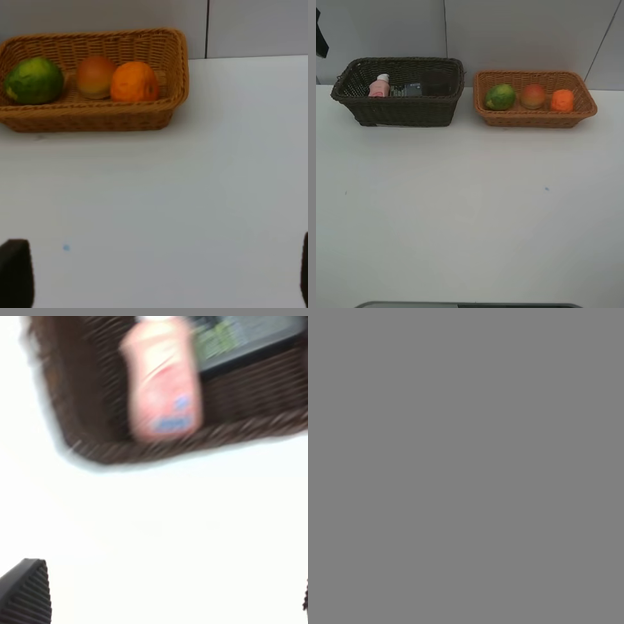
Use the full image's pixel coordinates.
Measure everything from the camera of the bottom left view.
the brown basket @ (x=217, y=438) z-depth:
26.8 centimetres
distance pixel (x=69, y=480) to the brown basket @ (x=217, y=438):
15.6 centimetres
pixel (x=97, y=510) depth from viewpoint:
36.5 centimetres
